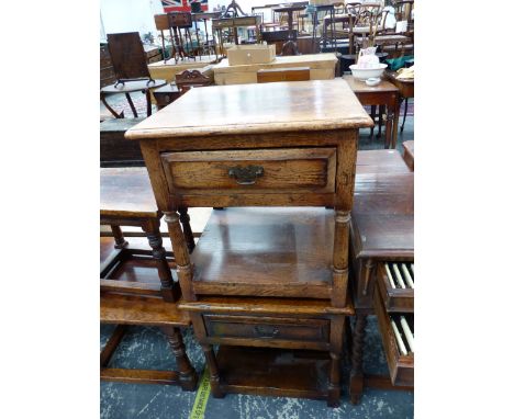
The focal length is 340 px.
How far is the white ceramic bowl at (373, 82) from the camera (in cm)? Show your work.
Edges: (364, 81), (381, 81)
True size ≈ 11.3 cm
Size in the image = 381 - 364 = 17 px
Depth = focal length · true size / size in the image = 340 · 11.3 / 17 = 226.0 cm
